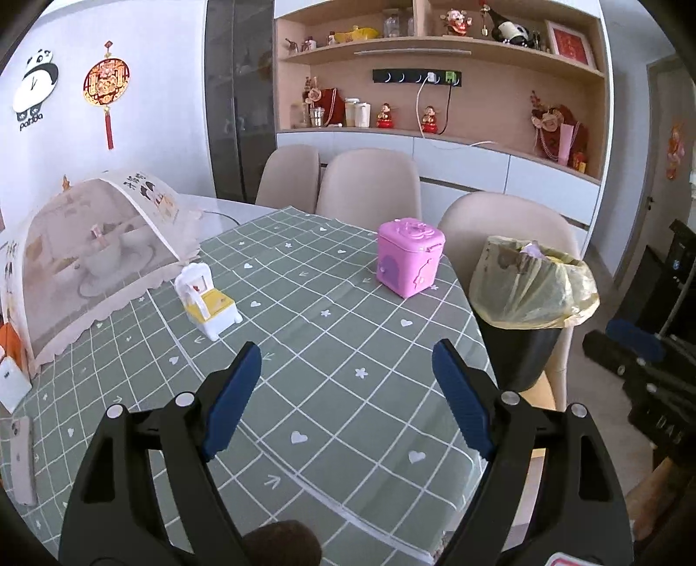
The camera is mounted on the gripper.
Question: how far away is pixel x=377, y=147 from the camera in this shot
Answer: 43.8 in.

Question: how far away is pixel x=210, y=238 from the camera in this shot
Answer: 22.0 in.

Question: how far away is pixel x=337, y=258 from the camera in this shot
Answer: 19.0 in.

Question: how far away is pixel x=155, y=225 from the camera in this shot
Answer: 17.1 in.

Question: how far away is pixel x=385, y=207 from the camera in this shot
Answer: 40.3 in.

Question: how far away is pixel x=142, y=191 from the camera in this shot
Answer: 18.1 in.

